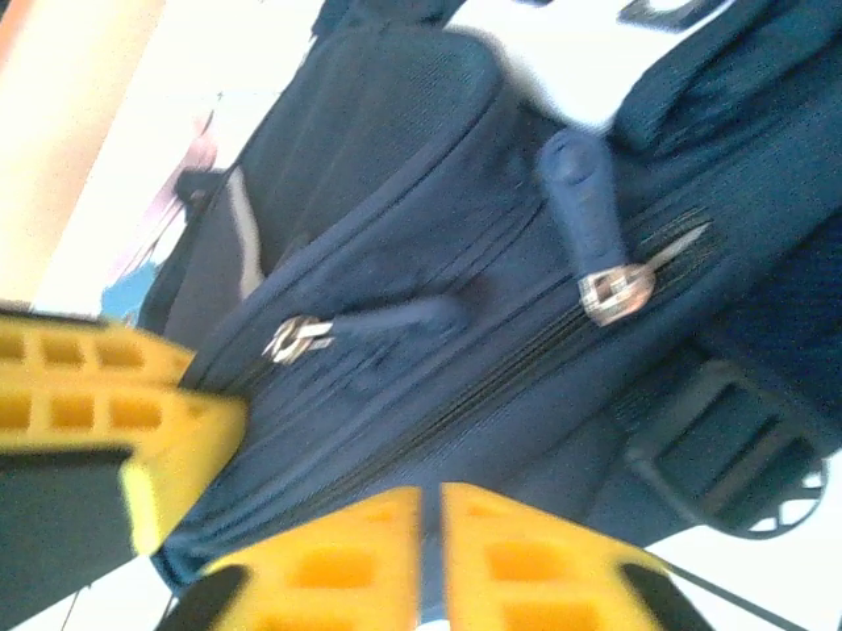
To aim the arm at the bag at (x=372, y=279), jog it 0.013m to the left and 0.027m up.
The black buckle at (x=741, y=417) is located 0.089m from the end effector's fingertips.
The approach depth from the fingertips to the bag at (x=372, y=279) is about 0.046m.
